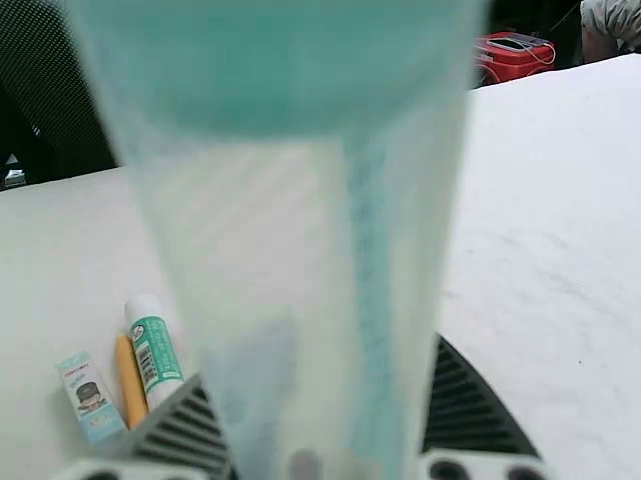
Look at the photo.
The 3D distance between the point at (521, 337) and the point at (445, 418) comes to 183 mm.
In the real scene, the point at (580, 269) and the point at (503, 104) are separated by 274 mm, point to point.
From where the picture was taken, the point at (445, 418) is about 90 mm away.
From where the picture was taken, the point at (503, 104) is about 503 mm away.
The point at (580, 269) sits 291 mm from the camera.
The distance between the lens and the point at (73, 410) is 217 mm.
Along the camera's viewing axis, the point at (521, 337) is 251 mm out.
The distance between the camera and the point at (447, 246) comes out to 301 mm.
